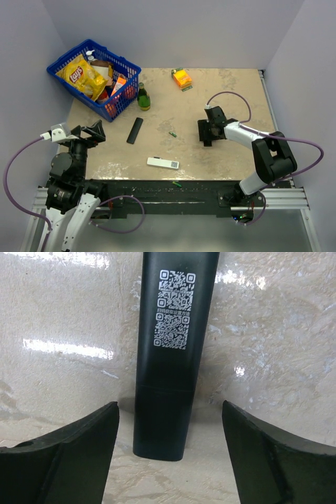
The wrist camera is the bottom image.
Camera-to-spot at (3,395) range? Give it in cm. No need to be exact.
Its depth is about 16cm.
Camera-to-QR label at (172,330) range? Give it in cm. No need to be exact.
Its depth is about 11cm.
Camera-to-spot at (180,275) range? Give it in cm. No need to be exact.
Its depth is about 11cm.
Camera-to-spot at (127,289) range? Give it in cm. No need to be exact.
Its depth is about 12cm.
